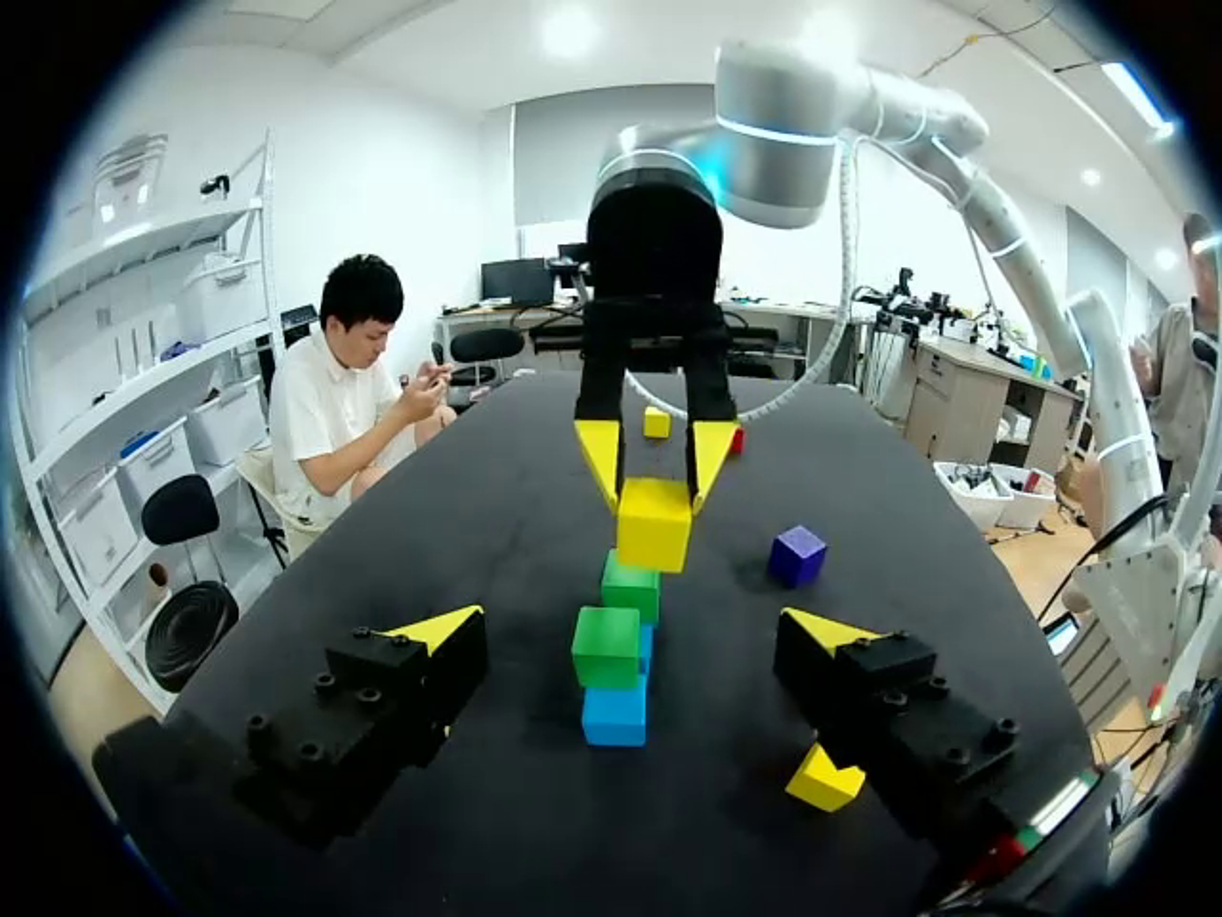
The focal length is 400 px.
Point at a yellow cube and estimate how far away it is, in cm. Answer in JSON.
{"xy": [655, 507], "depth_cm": 17.1}
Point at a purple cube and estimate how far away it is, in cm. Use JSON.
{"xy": [799, 553], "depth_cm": 26.5}
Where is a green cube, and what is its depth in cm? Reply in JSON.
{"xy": [608, 631], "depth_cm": 18.1}
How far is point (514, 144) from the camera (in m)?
2.545
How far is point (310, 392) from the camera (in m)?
0.734
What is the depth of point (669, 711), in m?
0.195
